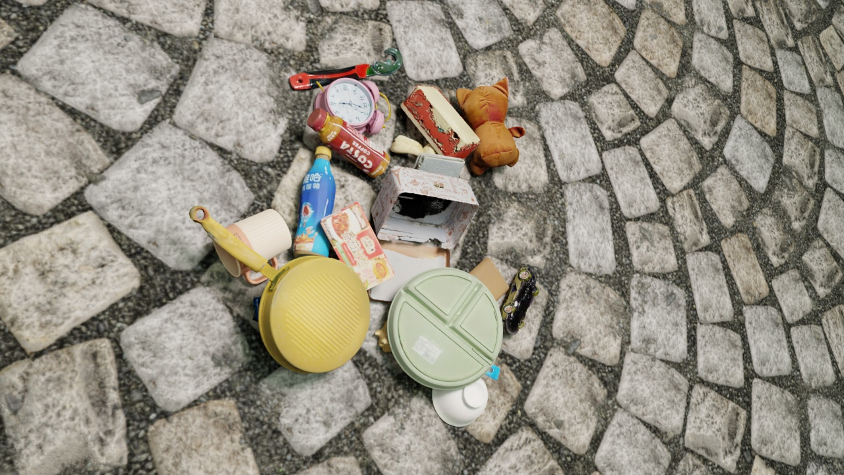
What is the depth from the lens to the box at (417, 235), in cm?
118.3
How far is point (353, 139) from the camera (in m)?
1.129
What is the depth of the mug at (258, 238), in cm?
104.2
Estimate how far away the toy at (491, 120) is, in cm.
132.6
